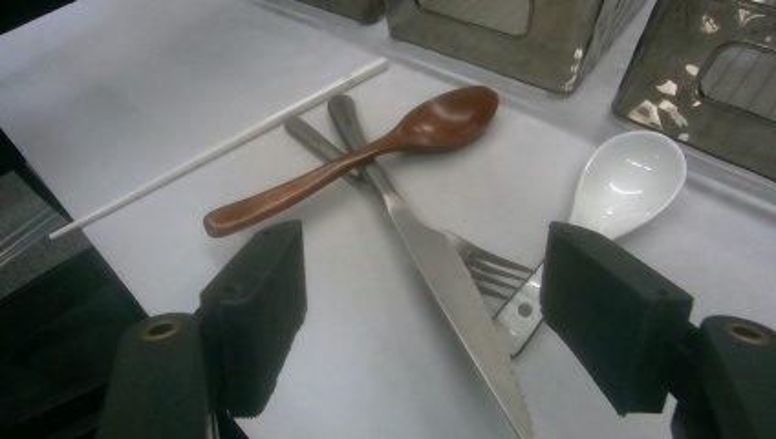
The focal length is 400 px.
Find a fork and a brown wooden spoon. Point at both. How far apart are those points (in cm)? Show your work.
Fork: at (500, 277), depth ≈ 18.9 cm
Brown wooden spoon: at (449, 119), depth ≈ 23.2 cm
Gap in the image plane ≈ 8.7 cm
Depth gap = 23.2 - 18.9 = 4.3 cm
Straight-line distance = √(gap in the image plane² + depth gap²) = √(8.7² + 4.3²) = 9.7 cm
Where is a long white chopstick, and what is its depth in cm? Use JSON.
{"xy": [376, 68], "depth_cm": 29.3}
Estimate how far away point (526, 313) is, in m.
0.175
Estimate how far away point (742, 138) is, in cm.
19.5
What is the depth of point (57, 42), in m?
0.375
